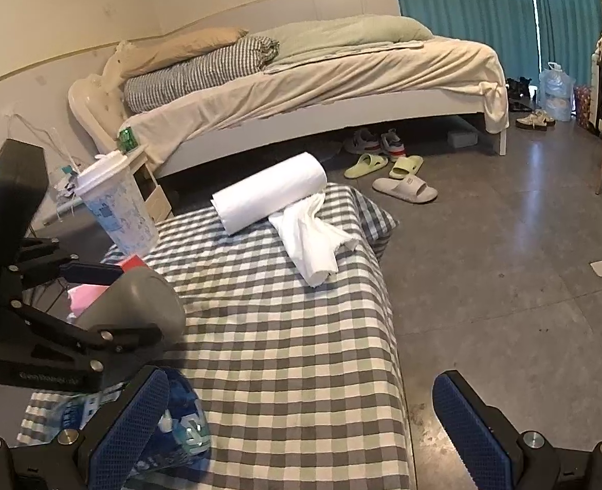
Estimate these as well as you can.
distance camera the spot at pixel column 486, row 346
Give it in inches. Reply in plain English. The distance between the lens and the spot at pixel column 486, row 346 is 26.9 inches.
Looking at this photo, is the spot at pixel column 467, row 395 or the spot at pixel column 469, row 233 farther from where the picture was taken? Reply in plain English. For the spot at pixel column 467, row 395 versus the spot at pixel column 469, row 233, the deeper object is the spot at pixel column 469, row 233.
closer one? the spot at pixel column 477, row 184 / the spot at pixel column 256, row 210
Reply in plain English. Between the spot at pixel column 477, row 184 and the spot at pixel column 256, row 210, the one closer to the camera is the spot at pixel column 256, row 210.
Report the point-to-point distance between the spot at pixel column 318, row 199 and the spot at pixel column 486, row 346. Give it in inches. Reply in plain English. The direct distance between the spot at pixel column 318, row 199 and the spot at pixel column 486, row 346 works out to 25.0 inches.
